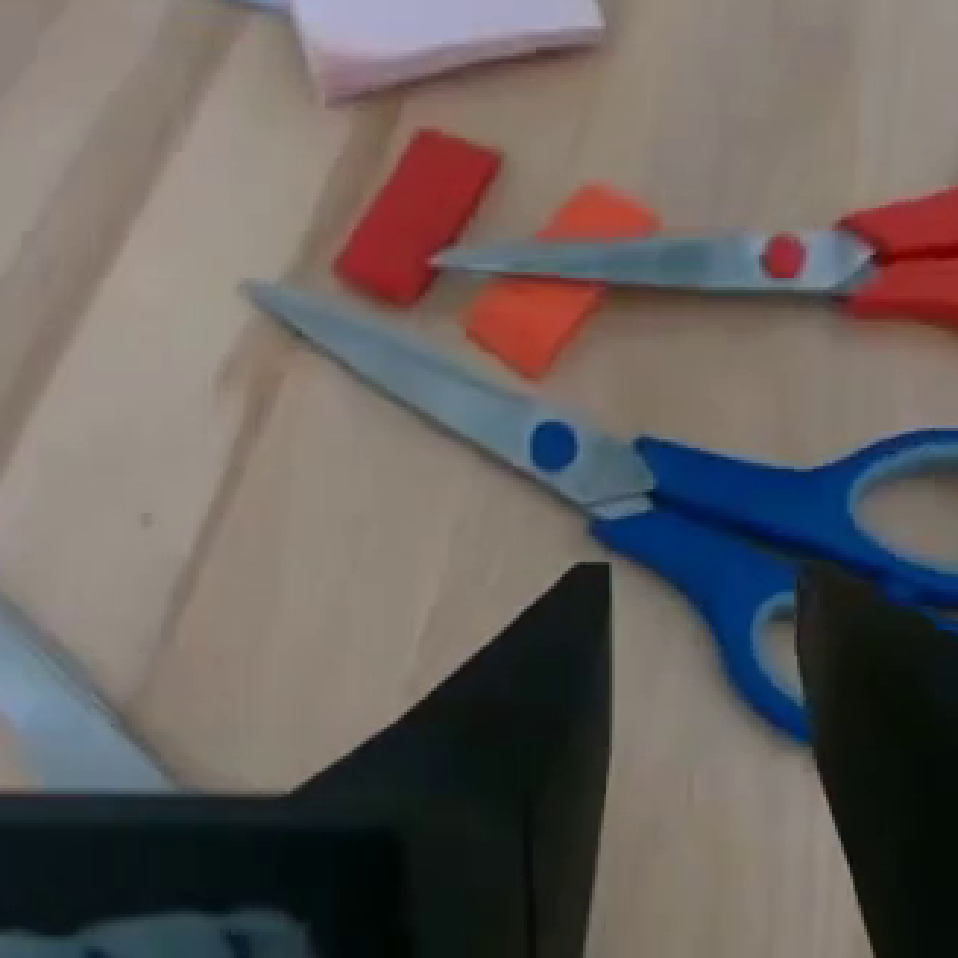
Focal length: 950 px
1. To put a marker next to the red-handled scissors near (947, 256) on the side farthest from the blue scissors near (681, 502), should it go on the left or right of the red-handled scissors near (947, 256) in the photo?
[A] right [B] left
[A]
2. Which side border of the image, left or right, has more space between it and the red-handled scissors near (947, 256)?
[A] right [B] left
[B]
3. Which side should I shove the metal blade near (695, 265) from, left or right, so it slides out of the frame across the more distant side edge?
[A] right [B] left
[A]
